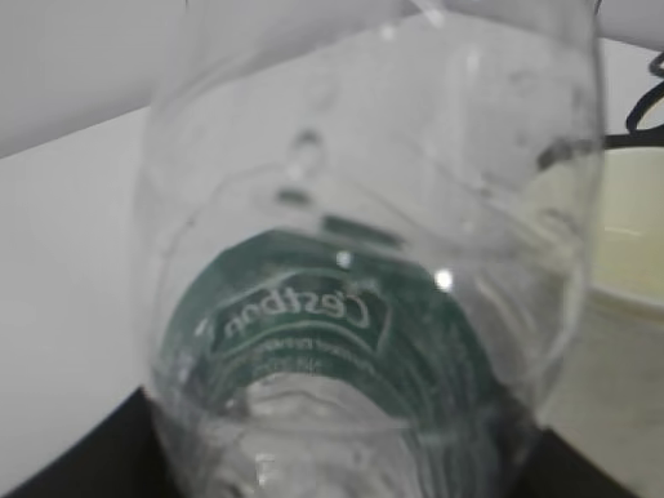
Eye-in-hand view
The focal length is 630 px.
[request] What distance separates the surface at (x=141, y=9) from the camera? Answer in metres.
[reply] ~0.486 metres
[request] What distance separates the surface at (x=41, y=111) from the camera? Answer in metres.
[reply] ~0.462 metres
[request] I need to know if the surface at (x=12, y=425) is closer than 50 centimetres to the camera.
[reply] Yes
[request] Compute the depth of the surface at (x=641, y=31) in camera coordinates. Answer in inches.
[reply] ~27.3 inches
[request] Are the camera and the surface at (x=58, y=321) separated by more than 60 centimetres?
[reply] No
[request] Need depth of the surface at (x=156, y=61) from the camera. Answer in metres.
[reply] ~0.520 metres
